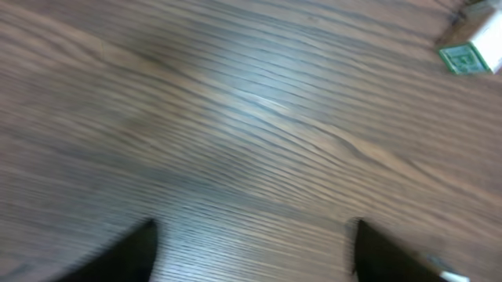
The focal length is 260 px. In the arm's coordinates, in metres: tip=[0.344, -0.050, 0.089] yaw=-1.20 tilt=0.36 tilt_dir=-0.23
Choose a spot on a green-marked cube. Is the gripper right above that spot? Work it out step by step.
Green-marked cube: pixel (469, 51)
Spot straight below the gripper: (223, 166)
Offset right in the picture ≈ 0.177 m
Offset up in the picture ≈ 0.087 m
Picture right, in the arm's axes = (cos(yaw), sin(yaw)) = (cos(-1.20), sin(-1.20)) = (0.362, -0.932)
Picture up, in the arm's axes = (-sin(yaw), cos(yaw)) = (0.932, 0.362)
Move = offset right · picture right + offset up · picture up = 0.177 · (0.362, -0.932) + 0.087 · (0.932, 0.362) = (0.145, -0.133) m
New position = tip + move = (0.344, -0.050) + (0.145, -0.133) = (0.489, -0.183) m
Length of the move = √(0.145² + (-0.133)²) = 0.197 m
Lined up (within 0.02 m)? 0.197 ≥ 0.02, so no
